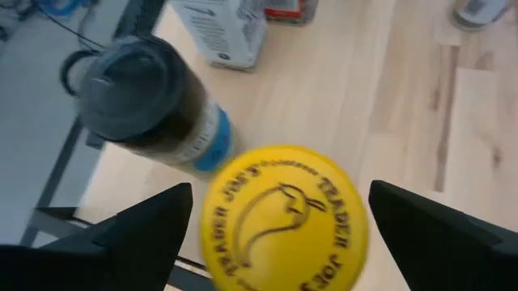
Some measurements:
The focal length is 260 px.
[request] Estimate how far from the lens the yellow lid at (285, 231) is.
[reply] Somewhere near 0.070m.
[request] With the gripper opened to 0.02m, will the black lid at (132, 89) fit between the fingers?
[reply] No
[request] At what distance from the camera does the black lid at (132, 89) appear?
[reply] About 0.095m from the camera.
